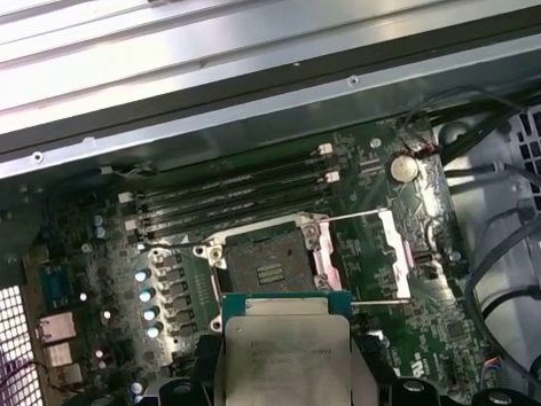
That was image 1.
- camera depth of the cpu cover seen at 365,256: 34 centimeters
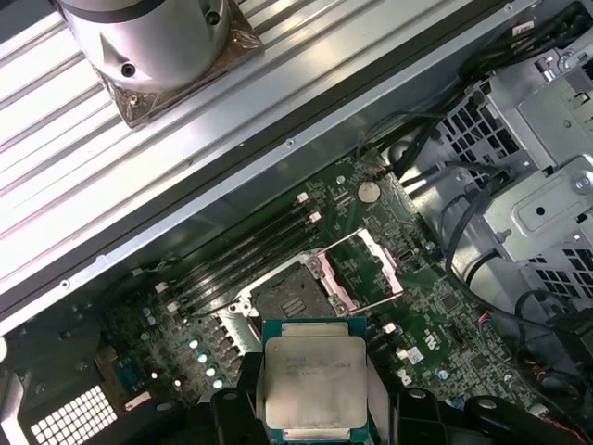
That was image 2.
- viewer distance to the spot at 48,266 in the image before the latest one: 33 centimeters
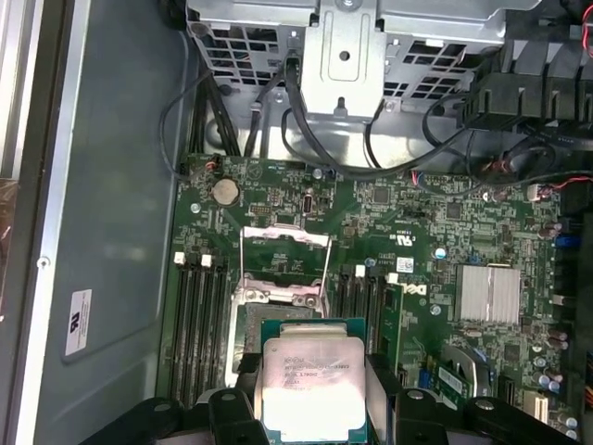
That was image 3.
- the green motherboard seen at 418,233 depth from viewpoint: 29 centimeters
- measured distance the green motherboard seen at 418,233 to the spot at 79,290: 23 centimeters
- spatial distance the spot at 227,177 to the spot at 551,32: 23 centimeters
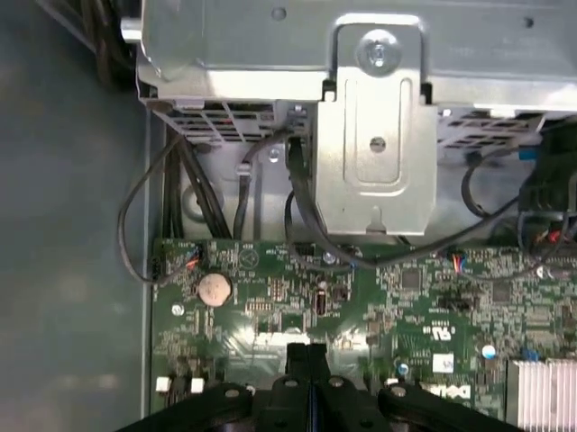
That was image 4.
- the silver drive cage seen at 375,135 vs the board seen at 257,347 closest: The silver drive cage
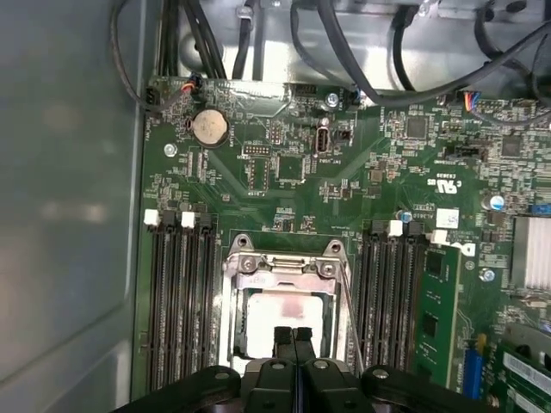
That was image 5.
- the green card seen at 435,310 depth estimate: 18 centimeters
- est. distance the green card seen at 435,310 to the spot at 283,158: 12 centimeters
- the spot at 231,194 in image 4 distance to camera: 24 centimeters
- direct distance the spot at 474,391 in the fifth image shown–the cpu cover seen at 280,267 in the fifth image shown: 13 centimeters
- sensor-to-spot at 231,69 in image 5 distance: 22 centimeters
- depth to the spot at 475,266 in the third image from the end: 28 centimeters
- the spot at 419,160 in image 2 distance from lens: 36 centimeters
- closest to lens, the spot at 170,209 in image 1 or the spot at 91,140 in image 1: The spot at 91,140 in image 1
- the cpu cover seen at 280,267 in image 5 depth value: 20 centimeters
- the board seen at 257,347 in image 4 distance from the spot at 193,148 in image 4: 13 centimeters
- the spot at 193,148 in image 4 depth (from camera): 23 centimeters
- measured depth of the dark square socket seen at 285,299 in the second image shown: 33 centimeters
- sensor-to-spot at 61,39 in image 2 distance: 38 centimeters
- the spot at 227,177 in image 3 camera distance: 29 centimeters
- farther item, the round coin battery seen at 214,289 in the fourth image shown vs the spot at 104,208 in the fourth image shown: The round coin battery seen at 214,289 in the fourth image shown
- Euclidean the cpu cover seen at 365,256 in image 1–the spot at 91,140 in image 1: 22 centimeters
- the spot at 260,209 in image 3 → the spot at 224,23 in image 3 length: 13 centimeters
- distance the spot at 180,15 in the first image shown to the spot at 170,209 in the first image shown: 16 centimeters
